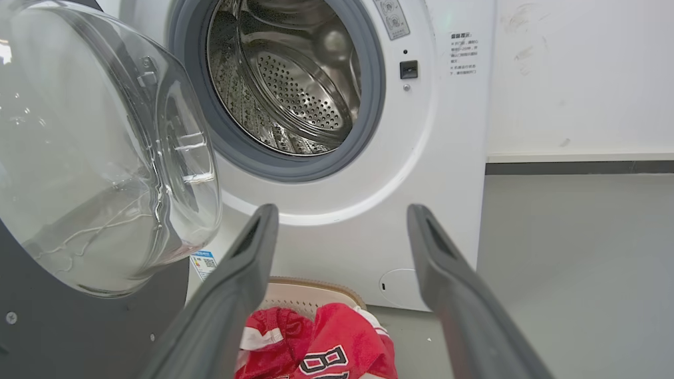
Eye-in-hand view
### what depth is the spot at pixel x=533, y=115 at
Tell me briefly.
The spot at pixel x=533, y=115 sits 96 centimetres from the camera.

### what depth is the spot at pixel x=169, y=10 at
Tell me briefly.
The spot at pixel x=169, y=10 sits 47 centimetres from the camera.

### what depth is the spot at pixel x=231, y=22 at
Tell me briefly.
The spot at pixel x=231, y=22 sits 78 centimetres from the camera.

### what depth is the spot at pixel x=381, y=195 at
Tell me briefly.
The spot at pixel x=381, y=195 sits 52 centimetres from the camera.

### what depth is the spot at pixel x=356, y=14 at
Tell me briefly.
The spot at pixel x=356, y=14 sits 40 centimetres from the camera.

### what depth is the spot at pixel x=630, y=229 at
Tell me briefly.
The spot at pixel x=630, y=229 sits 77 centimetres from the camera.

### What's the 3D distance the spot at pixel x=630, y=229 to the spot at pixel x=231, y=22? Answer in a sentence.
The vector from the spot at pixel x=630, y=229 to the spot at pixel x=231, y=22 has a length of 108 centimetres.

### Estimate how far the spot at pixel x=533, y=115 lies from the spot at pixel x=356, y=14 in the physical scene. Answer in a sentence.
As the crow flies, the spot at pixel x=356, y=14 to the spot at pixel x=533, y=115 is 78 centimetres.

